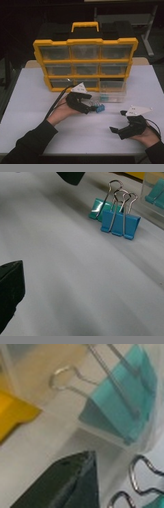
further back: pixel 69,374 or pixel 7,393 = Pixel 7,393.
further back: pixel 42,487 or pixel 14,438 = Pixel 14,438.
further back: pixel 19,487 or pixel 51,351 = Pixel 19,487.
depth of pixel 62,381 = 6.2in.
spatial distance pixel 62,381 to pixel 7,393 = 1.6in.
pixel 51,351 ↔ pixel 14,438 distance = 2.9in.
